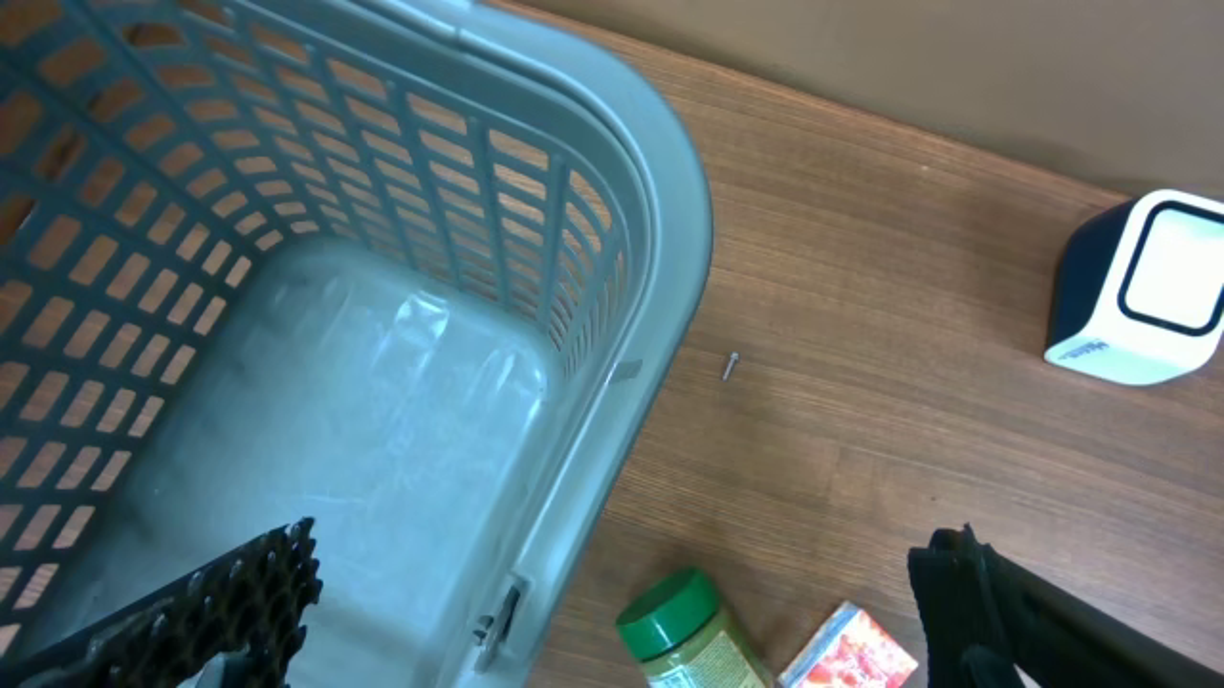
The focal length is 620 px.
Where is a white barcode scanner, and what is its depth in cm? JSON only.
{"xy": [1136, 325], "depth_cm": 42.6}
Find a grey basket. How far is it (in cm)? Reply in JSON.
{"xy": [287, 161], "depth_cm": 34.6}
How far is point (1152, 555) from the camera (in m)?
0.455
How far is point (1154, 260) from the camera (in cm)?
42.4
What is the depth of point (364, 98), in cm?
25.1
